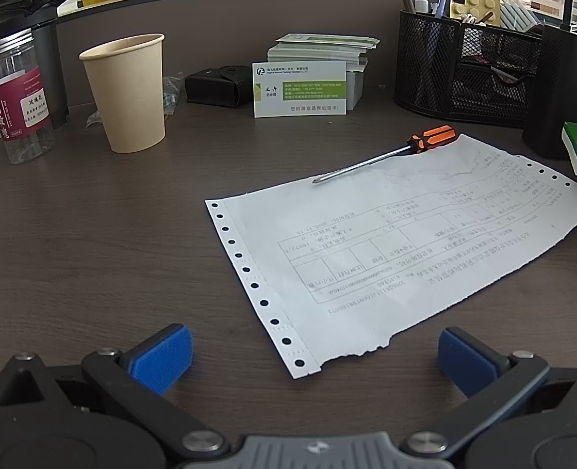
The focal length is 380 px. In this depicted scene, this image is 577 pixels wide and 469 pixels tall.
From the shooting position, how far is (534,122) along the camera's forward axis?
299 mm

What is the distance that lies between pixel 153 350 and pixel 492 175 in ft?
0.851

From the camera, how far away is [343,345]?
0.155 metres

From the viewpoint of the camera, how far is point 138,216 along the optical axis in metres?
0.240

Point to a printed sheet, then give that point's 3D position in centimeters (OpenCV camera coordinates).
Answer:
(393, 246), at (5.7, 0.7, 20.4)

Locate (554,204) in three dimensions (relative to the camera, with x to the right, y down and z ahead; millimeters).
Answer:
(183, -22, 219)

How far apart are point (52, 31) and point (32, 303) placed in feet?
1.148

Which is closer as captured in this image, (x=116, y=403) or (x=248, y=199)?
(x=116, y=403)

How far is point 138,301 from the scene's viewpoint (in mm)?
181

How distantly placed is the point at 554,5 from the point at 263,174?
451 millimetres

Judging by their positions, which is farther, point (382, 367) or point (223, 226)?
point (223, 226)

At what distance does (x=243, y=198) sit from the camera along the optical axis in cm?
24.8

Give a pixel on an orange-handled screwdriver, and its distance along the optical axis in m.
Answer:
(389,152), 0.298 m

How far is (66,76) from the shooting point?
1.408ft

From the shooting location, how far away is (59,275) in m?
0.197

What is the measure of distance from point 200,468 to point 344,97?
0.361m

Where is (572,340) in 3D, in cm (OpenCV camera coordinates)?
(13.8, 5.2, 14.5)

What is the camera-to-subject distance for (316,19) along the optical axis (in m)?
0.395

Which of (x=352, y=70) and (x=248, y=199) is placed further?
(x=352, y=70)
